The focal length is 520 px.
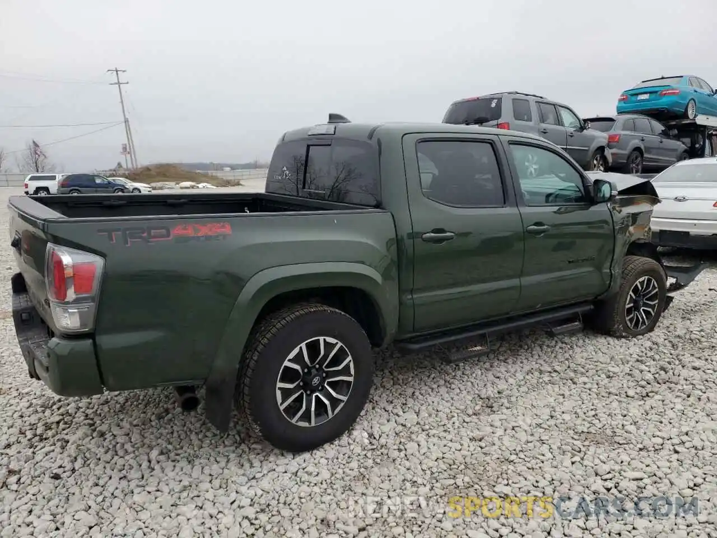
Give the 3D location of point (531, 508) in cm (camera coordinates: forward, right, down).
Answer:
(261, 87, 120)

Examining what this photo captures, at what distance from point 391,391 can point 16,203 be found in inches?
108

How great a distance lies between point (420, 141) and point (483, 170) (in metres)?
0.57

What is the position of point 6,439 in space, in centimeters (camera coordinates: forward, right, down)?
(320, -216, 105)

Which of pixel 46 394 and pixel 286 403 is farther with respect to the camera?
pixel 46 394

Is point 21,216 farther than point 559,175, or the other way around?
point 559,175

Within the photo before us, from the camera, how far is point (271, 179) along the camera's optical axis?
14.5 ft

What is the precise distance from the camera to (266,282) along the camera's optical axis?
274 centimetres

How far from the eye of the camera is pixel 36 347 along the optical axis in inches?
105

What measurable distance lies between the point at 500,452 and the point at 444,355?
0.83m

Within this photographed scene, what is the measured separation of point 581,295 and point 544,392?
0.98 metres

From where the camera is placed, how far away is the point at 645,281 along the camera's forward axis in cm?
488

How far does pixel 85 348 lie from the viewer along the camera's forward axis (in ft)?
7.86

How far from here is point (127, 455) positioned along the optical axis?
3039 millimetres

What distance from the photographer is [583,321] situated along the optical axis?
16.3ft

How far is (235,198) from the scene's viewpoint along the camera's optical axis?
4.48 meters

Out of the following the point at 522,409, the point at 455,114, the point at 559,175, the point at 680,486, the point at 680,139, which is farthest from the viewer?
the point at 680,139

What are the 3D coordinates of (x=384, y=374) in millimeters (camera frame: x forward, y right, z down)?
(4109, 206, 835)

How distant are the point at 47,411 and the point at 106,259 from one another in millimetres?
1825

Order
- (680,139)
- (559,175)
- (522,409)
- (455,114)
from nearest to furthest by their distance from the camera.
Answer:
(522,409)
(559,175)
(455,114)
(680,139)

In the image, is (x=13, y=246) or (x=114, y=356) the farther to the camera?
(x=13, y=246)

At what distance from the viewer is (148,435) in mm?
3240

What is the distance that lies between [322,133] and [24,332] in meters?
2.26
